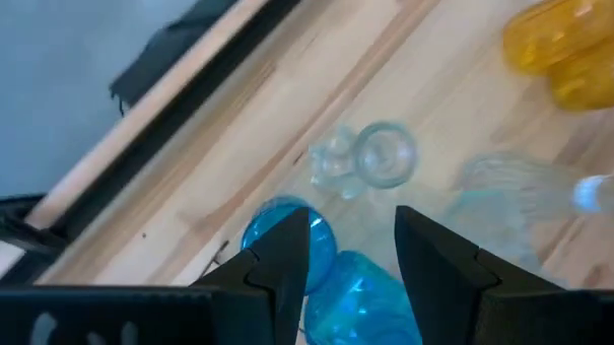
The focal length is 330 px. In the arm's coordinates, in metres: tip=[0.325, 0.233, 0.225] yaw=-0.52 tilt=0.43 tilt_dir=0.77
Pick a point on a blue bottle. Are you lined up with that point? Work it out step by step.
Blue bottle: pixel (357, 313)
Spot straight below the gripper: (309, 198)
Error right in the picture ≈ 0.019 m
Error up in the picture ≈ -0.064 m
Picture right, in the arm's axes = (cos(yaw), sin(yaw)) = (cos(-0.52), sin(-0.52)) = (0.868, -0.497)
Picture up, in the arm's axes = (-sin(yaw), cos(yaw)) = (0.497, 0.868)
Move = error right × picture right + error up × picture up = 0.019 × (0.868, -0.497) + (-0.064) × (0.497, 0.868) = (-0.015, -0.065) m
Goal = tip + move = (0.325, 0.233) + (-0.015, -0.065) = (0.310, 0.168) m
Length of the move = √((-0.015)² + (-0.065)²) = 0.067 m
Lined up (within 0.02 m)? 0.067 ≥ 0.02, so no
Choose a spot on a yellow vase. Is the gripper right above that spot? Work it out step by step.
Yellow vase: pixel (583, 15)
Spot straight below the gripper: (309, 198)
Error right in the picture ≈ 0.202 m
Error up in the picture ≈ 0.141 m
Picture right, in the arm's axes = (cos(yaw), sin(yaw)) = (cos(-0.52), sin(-0.52)) = (0.868, -0.497)
Picture up, in the arm's axes = (-sin(yaw), cos(yaw)) = (0.497, 0.868)
Move = error right × picture right + error up × picture up = 0.202 × (0.868, -0.497) + 0.141 × (0.497, 0.868) = (0.245, 0.022) m
Goal = tip + move = (0.325, 0.233) + (0.245, 0.022) = (0.570, 0.255) m
Length of the move = √(0.245² + 0.022²) = 0.246 m
Lined up (within 0.02 m)? 0.246 ≥ 0.02, so no
